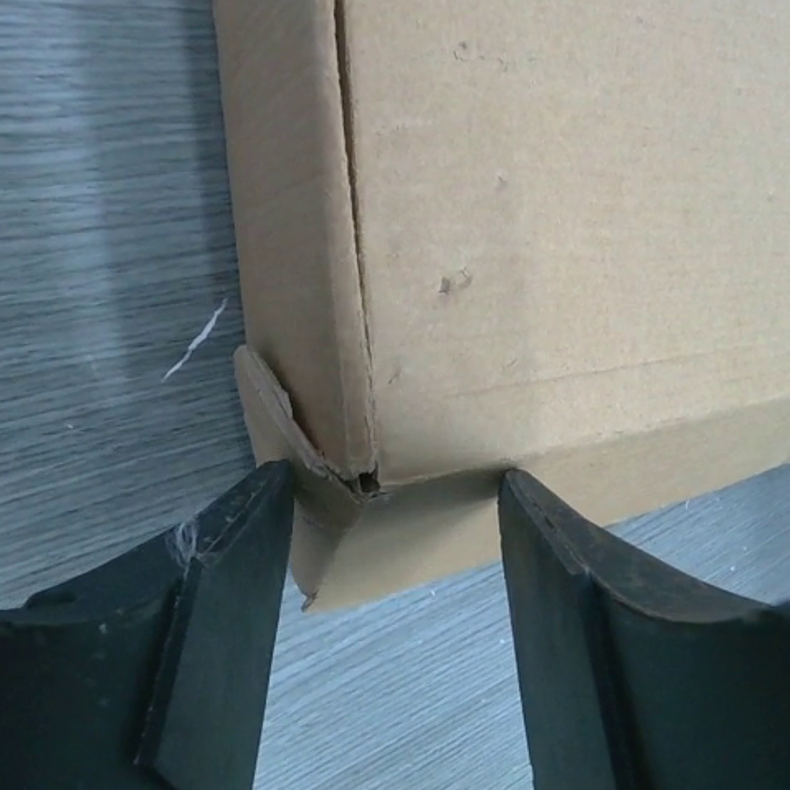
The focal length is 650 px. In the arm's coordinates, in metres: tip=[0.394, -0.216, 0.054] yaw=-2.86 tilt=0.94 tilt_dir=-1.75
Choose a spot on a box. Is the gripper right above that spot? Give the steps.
Box: pixel (599, 247)
Spot straight below the gripper: (389, 473)
Error right in the image ≈ 0.047 m
Error up in the image ≈ 0.054 m
Image right, in the arm's axes = (cos(yaw), sin(yaw)) = (cos(-2.86), sin(-2.86)) = (-0.961, -0.278)
Image up, in the arm's axes = (-sin(yaw), cos(yaw)) = (0.278, -0.961)
Move = error right · image right + error up · image up = 0.047 · (-0.961, -0.278) + 0.054 · (0.278, -0.961) = (-0.030, -0.065) m
Goal = tip + move = (0.394, -0.216) + (-0.030, -0.065) = (0.364, -0.281) m
Length of the move = √((-0.030)² + (-0.065)²) = 0.072 m
Lined up (within 0.02 m)? 0.072 ≥ 0.02, so no
